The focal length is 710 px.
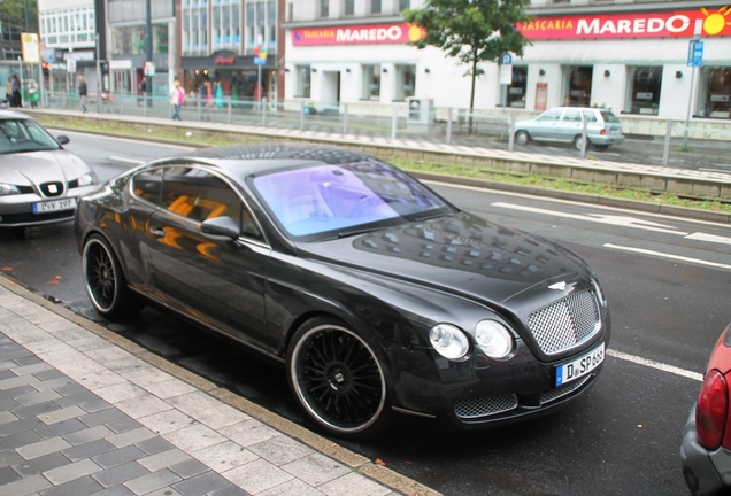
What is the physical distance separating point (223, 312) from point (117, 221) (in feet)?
5.33

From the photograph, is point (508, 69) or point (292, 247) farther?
point (508, 69)

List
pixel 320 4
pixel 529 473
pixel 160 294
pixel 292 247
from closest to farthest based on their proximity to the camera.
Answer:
pixel 529 473, pixel 292 247, pixel 160 294, pixel 320 4

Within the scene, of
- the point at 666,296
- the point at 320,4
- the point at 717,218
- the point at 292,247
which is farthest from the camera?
the point at 320,4

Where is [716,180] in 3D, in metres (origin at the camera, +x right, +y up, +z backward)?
(7.01, 1.34, -14.20)

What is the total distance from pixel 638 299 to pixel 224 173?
13.9 ft

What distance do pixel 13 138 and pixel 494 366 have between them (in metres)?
8.43

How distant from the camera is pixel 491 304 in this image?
12.1ft

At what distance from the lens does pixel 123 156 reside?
773 inches

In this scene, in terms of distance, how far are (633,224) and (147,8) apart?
41.3 m

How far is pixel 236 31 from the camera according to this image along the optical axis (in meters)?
55.0

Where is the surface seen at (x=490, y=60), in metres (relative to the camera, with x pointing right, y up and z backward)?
(5.65, 8.51, -32.25)

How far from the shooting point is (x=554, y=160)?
59.9ft

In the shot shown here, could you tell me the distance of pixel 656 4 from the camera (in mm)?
32594

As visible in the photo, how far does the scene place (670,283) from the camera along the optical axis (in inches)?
297

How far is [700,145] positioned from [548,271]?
13.8 metres

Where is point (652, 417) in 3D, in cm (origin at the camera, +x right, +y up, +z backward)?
(173, -102, -429)

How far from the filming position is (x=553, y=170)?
55.1 feet

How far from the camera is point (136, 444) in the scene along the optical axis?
11.6ft

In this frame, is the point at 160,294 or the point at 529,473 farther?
the point at 160,294

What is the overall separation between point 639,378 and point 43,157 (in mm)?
7871

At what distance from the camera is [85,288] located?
6.65 metres
